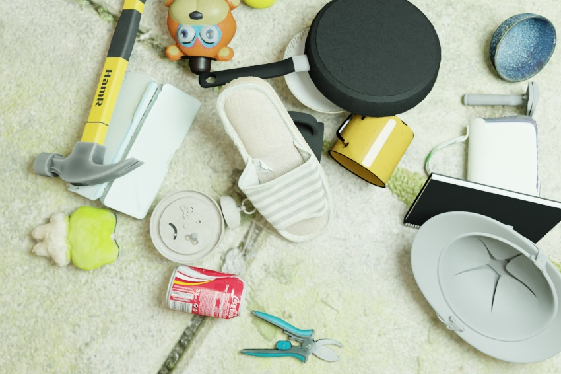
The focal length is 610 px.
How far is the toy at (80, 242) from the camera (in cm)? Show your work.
Edges: (32, 249), (119, 249)
Physical size ≈ 12.5 cm
Size in pixels = 119 - 32 = 87 px
Distance from the camera = focal length × physical size / size in pixels = 610 × 12.5 / 87 = 87.6 cm
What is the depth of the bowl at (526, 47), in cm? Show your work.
Edges: (522, 13), (522, 81)
Physical size ≈ 11.0 cm
Size in pixels = 81 - 13 = 68 px
Distance from the camera = focal length × physical size / size in pixels = 610 × 11.0 / 68 = 98.7 cm
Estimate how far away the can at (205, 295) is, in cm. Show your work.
Edges: (168, 285), (243, 299)
Physical size ≈ 11.0 cm
Size in pixels = √((243 - 168)² + (299 - 285)²) = 76 px
Distance from the camera = focal length × physical size / size in pixels = 610 × 11.0 / 76 = 88.3 cm
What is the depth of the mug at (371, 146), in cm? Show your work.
Edges: (397, 117), (361, 178)
Physical size ≈ 10.7 cm
Size in pixels = √((397 - 361)² + (178 - 117)²) = 71 px
Distance from the camera = focal length × physical size / size in pixels = 610 × 10.7 / 71 = 91.9 cm
